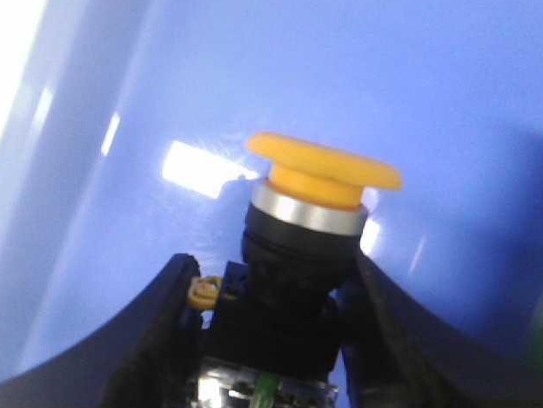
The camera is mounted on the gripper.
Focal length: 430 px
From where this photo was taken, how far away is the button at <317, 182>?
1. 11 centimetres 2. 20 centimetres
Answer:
1
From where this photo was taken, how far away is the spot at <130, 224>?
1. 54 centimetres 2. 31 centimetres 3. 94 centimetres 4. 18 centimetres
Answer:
4
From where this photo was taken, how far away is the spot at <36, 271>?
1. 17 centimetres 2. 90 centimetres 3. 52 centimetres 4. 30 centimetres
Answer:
1
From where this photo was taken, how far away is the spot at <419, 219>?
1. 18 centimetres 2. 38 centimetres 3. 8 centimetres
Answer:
1
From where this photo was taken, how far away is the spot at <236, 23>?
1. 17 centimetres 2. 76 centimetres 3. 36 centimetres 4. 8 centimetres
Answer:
1
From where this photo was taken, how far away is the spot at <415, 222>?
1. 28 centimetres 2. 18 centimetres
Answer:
2
